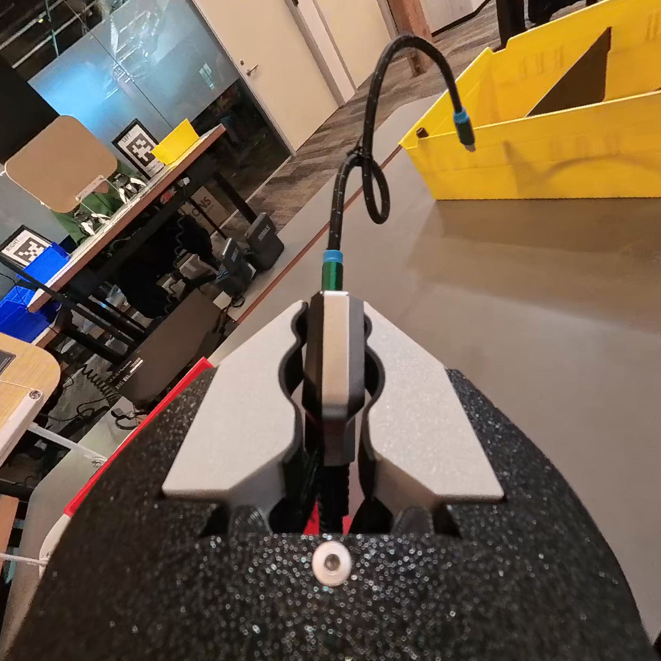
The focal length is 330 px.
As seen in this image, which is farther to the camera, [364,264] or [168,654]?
[364,264]

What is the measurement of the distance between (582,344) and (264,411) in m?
0.286

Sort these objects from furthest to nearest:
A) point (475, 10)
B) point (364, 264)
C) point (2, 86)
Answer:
point (475, 10) > point (2, 86) > point (364, 264)

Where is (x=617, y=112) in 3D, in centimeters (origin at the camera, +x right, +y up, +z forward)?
(23.2, 17.6, 27.2)

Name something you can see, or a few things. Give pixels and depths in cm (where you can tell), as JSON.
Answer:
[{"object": "grey table", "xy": [550, 327], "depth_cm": 28.8}, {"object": "yellow bin", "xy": [550, 150], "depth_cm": 33.1}, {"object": "black braided cable", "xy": [369, 150]}]

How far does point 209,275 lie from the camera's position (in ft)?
8.563

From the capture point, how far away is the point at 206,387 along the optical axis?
87mm

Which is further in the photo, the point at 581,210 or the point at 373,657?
the point at 581,210

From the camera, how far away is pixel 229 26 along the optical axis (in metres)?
3.373

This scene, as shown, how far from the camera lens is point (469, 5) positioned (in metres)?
3.450

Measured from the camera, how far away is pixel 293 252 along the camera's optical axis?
66.4 centimetres

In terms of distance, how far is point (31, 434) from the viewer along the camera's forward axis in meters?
1.984

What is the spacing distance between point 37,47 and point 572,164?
4175mm

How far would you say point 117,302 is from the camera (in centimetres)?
357.4

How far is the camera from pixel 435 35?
381.6 cm

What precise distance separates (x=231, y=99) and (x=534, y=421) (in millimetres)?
4403

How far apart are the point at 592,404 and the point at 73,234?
2.658m

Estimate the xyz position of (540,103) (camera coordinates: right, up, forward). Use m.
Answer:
(0.226, 0.246, 0.362)
